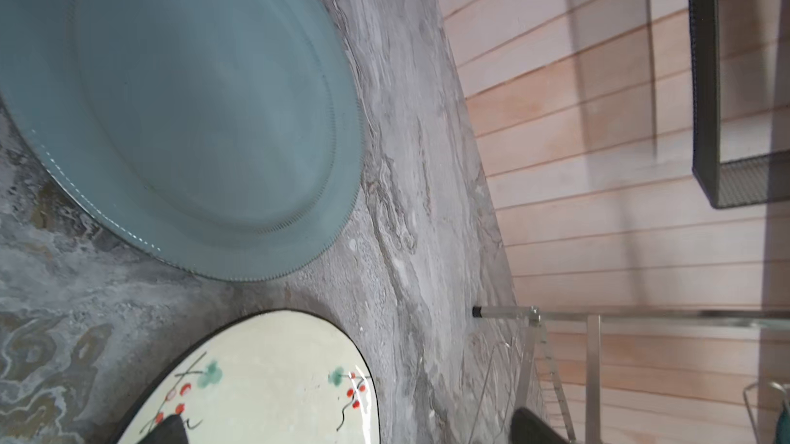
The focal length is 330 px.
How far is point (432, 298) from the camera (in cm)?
38.5
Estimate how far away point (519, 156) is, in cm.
54.7
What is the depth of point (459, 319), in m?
0.436
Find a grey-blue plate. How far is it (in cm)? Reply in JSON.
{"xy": [174, 106], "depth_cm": 17.8}
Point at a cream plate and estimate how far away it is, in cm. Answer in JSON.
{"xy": [275, 422], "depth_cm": 20.4}
